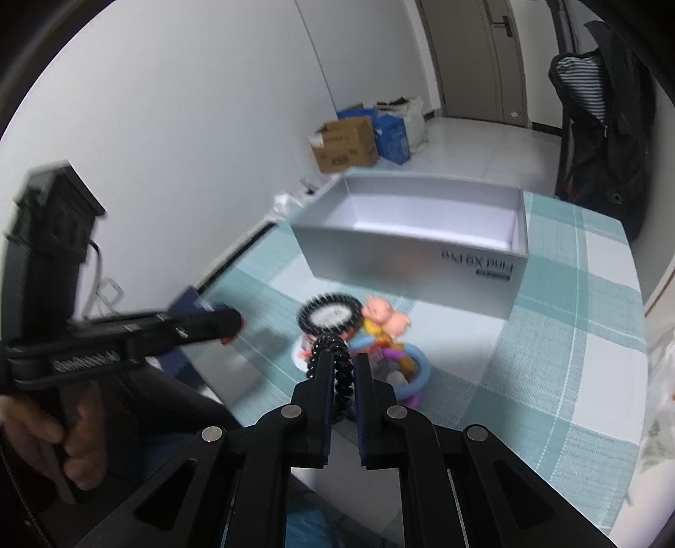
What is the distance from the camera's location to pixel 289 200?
1.083 meters

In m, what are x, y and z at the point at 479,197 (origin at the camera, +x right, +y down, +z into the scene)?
(0.122, -0.087, 0.203)

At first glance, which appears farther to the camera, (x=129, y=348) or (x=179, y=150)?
(x=179, y=150)

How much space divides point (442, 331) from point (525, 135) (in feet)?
7.350

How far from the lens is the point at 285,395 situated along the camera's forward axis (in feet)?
0.581

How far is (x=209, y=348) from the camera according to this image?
0.743ft

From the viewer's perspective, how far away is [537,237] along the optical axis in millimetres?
213

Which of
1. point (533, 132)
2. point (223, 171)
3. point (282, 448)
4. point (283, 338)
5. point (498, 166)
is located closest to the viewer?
point (282, 448)

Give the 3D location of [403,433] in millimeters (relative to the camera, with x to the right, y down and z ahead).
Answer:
(18, 43, 70)

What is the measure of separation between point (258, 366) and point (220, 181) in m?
0.965

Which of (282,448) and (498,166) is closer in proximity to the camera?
(282,448)

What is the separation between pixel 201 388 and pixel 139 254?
0.542m

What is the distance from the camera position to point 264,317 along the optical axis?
0.776 feet

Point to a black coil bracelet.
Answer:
(338,367)

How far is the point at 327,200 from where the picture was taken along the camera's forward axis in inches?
9.77

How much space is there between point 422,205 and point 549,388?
20.0cm

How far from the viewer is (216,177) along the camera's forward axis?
87.4 centimetres

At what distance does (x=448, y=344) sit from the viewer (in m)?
0.171
